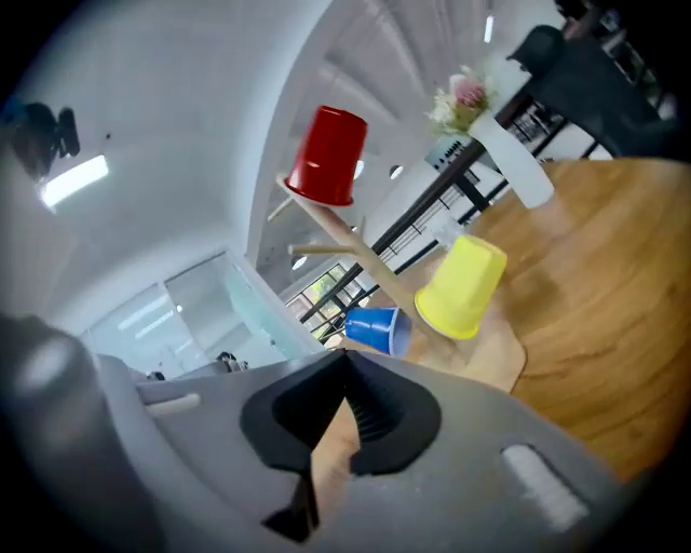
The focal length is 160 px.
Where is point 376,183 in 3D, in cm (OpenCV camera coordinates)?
(121.8, -351.4, 611.3)

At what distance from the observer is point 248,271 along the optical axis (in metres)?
1.903

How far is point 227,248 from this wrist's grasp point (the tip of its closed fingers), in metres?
2.383

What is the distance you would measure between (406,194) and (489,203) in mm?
6343

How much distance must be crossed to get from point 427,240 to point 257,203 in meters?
6.352

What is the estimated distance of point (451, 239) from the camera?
0.343m

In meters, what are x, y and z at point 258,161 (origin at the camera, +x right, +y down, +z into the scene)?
(-0.739, -0.910, 1.126)

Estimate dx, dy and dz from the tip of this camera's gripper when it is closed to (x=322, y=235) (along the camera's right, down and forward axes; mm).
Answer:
(-745, -1101, 4892)

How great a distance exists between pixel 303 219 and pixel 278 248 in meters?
1.277

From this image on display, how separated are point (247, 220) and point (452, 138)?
7950 mm

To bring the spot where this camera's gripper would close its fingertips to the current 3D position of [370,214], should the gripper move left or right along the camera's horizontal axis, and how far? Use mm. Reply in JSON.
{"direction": "right", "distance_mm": 1127}

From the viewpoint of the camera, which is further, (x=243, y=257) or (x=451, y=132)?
(x=243, y=257)

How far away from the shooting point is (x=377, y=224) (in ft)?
23.920

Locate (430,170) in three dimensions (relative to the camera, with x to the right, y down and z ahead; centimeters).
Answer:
(312.9, -370.6, 512.6)

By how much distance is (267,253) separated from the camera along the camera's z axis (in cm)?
465.0

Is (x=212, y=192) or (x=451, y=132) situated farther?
(x=212, y=192)

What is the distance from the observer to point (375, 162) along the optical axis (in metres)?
5.686

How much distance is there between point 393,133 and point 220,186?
19.677 ft

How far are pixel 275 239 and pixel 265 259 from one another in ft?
2.479

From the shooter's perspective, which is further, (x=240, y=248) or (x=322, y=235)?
(x=322, y=235)

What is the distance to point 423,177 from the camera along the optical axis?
17.657ft

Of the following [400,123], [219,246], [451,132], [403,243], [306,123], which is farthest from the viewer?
[403,243]

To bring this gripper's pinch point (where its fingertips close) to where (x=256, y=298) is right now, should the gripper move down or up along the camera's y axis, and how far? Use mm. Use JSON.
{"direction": "down", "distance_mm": 327}

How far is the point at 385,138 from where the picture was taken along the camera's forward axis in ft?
16.054

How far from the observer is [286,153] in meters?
2.660

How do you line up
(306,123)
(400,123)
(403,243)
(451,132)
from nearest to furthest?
(451,132), (306,123), (400,123), (403,243)

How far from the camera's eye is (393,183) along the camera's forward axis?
5.899 m
